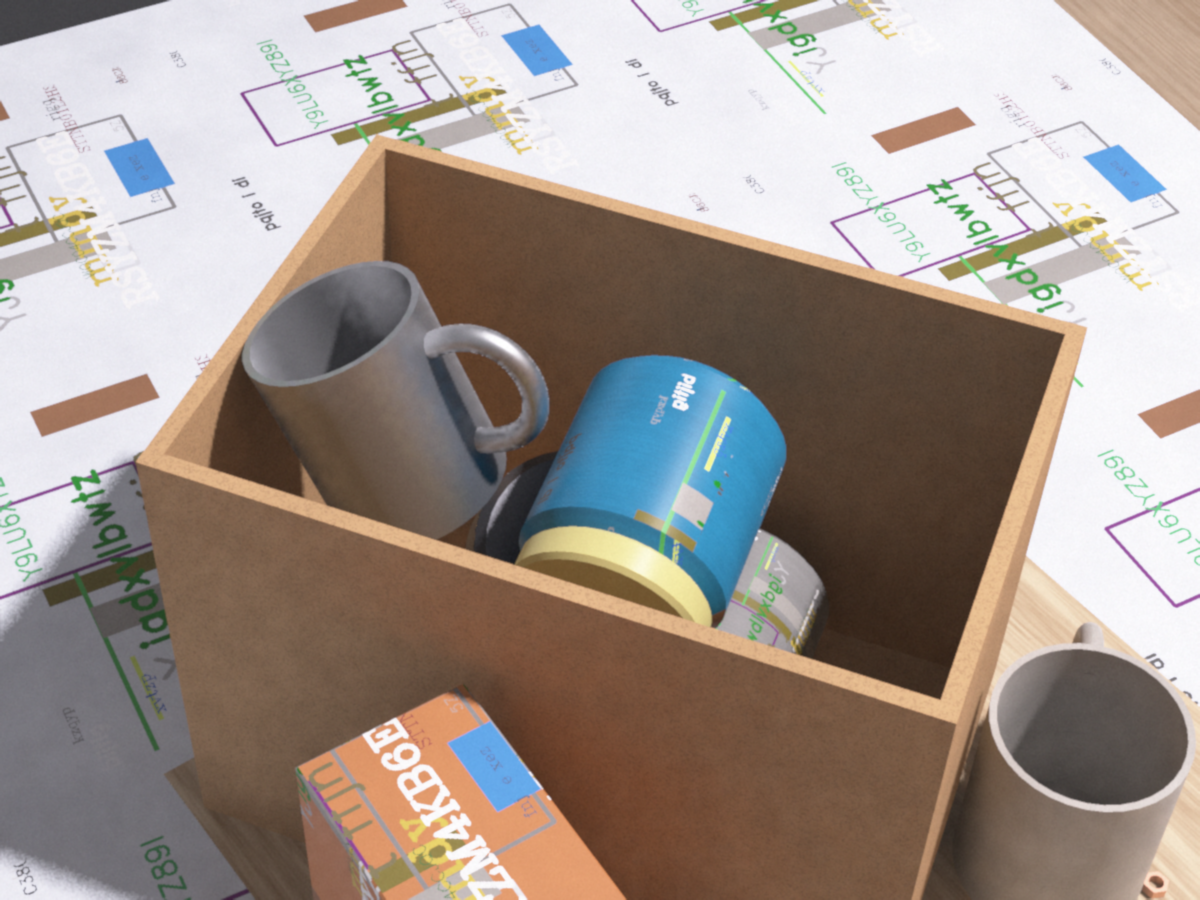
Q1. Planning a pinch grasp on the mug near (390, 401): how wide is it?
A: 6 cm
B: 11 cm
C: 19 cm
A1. B: 11 cm

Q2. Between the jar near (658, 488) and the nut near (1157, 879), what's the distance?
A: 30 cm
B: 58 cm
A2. A: 30 cm

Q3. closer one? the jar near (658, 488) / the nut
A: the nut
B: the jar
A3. B: the jar

